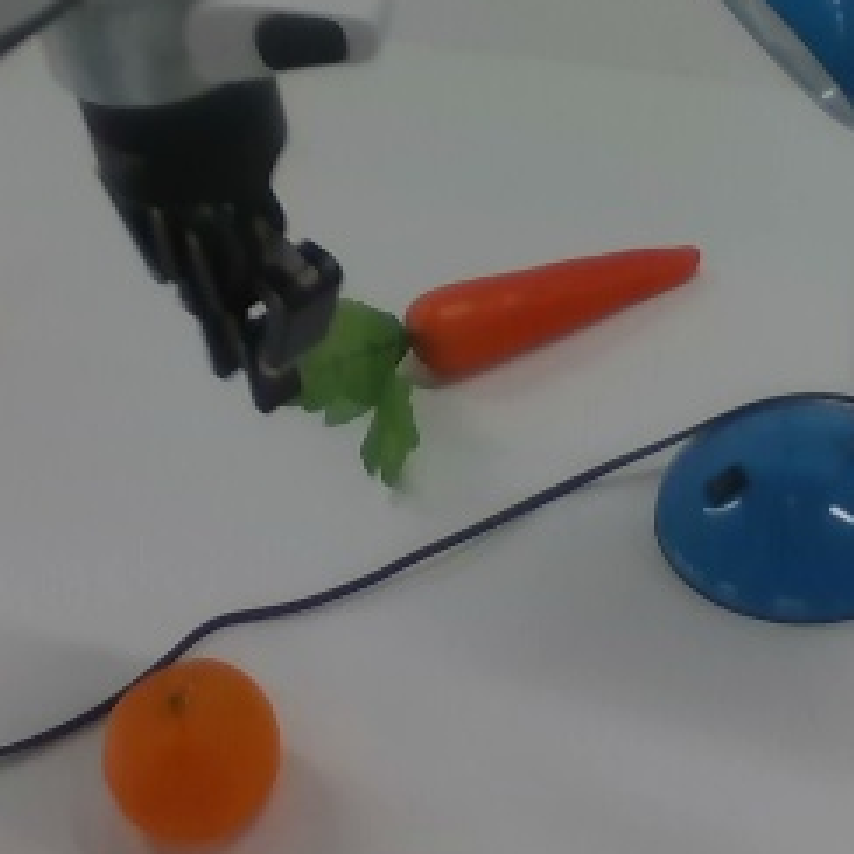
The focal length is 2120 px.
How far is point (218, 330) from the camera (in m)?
0.889
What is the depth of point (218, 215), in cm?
80.6
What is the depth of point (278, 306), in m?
0.805
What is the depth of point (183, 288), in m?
0.875
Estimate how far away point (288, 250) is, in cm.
80.6
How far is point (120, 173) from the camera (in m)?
0.789
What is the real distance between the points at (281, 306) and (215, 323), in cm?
9.5
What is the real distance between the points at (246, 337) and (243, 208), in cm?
7.4
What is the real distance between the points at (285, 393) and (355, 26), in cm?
20.0
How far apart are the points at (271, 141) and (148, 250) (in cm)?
11.2
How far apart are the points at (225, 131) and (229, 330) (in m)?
0.144
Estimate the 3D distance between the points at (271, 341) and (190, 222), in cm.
5.6
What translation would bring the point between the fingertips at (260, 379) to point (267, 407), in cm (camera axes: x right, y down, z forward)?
0.4, 1.0, -1.9
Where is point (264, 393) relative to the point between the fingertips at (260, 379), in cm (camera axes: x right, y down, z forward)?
0.3, 0.3, -2.4
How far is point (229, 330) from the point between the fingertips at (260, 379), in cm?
2.6
